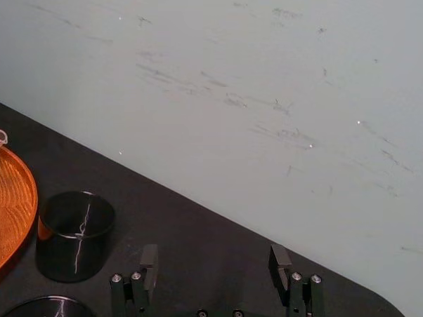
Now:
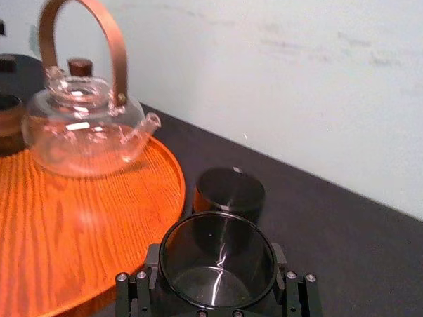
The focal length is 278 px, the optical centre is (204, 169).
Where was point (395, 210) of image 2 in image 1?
[244, 227]
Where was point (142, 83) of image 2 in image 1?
[9, 85]
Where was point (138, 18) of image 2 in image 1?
[4, 12]
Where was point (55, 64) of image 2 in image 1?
out of view
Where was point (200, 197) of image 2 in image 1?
[42, 223]
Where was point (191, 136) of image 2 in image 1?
[61, 149]
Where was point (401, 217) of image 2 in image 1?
[247, 234]
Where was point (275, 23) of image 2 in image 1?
[149, 51]
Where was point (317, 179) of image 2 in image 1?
[183, 199]
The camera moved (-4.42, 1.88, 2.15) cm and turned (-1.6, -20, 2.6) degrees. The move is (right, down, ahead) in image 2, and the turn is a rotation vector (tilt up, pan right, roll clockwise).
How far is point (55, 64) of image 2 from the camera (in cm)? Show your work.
Match in image 1: out of view, so can't triangulate
Depth by eye ≈ 34.2 cm
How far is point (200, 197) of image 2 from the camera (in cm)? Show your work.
Match in image 1: (42, 223)
Lens distortion: small
Corrected for the turn = (42, 223) rotated by (1.6, 20, -2.6) degrees = (156, 213)
Parallax in x = 156 − 200 = -44 px
Pixels from centre = 156 − 204 = -48 px
Depth = (focal length × move right − pixels from centre × move ahead) / parallax = (278 × (-4.42) − (-48) × 2.15) / (-44) = (-1228.76 − (-103.2)) / (-44) = -1125.56 / (-44) = 25.6 cm
